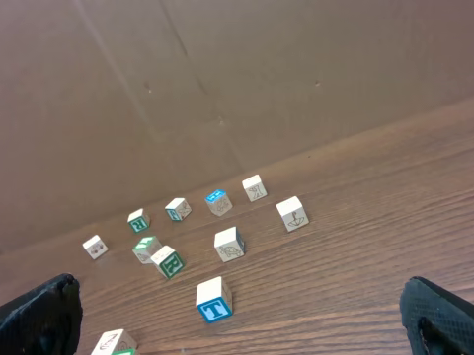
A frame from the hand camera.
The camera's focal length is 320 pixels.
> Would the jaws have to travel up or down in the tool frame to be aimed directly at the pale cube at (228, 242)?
down
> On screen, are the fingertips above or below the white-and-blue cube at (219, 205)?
below
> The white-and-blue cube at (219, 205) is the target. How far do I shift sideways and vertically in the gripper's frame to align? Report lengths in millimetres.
left by 51mm, down by 192mm
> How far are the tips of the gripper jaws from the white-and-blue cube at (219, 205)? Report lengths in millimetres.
approx. 437mm
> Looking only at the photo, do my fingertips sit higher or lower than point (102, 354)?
higher
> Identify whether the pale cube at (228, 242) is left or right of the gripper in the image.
left
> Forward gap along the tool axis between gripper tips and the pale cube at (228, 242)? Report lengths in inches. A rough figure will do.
approx. 10in
